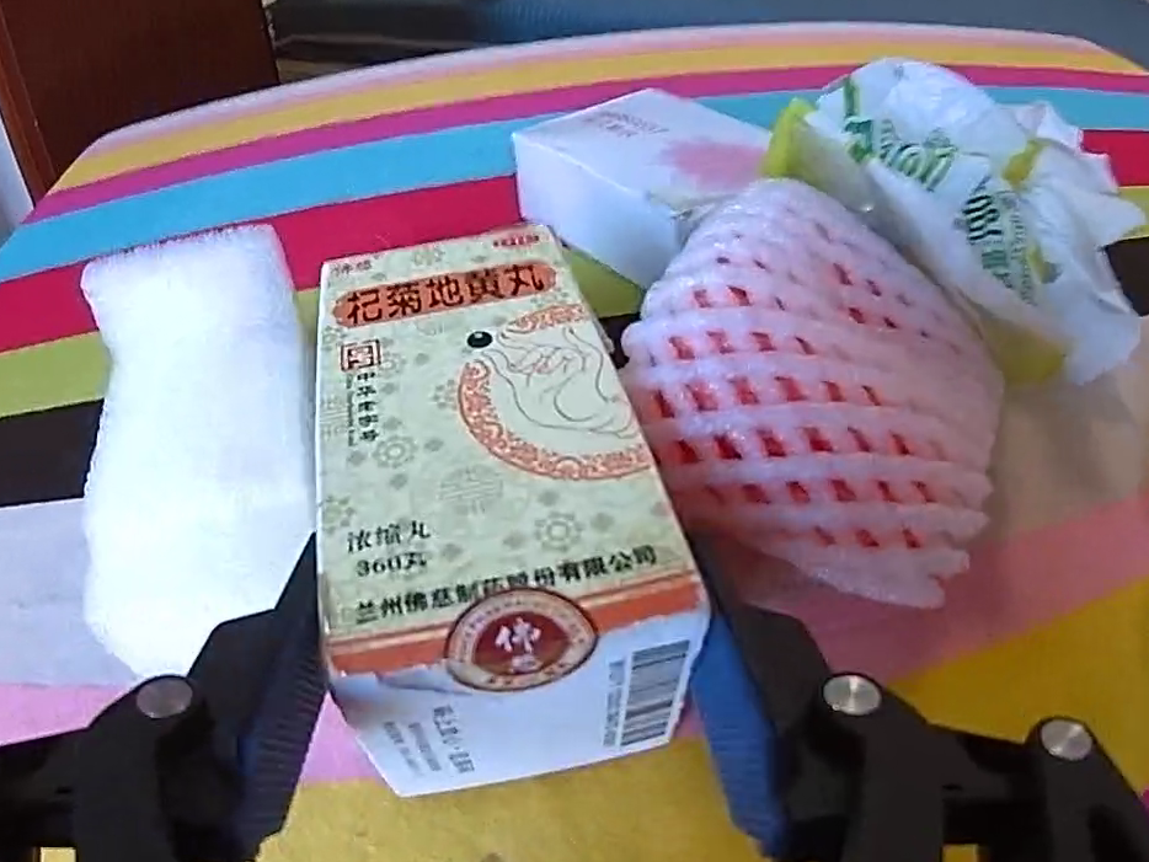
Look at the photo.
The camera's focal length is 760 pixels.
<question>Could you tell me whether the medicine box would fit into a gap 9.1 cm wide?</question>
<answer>yes</answer>
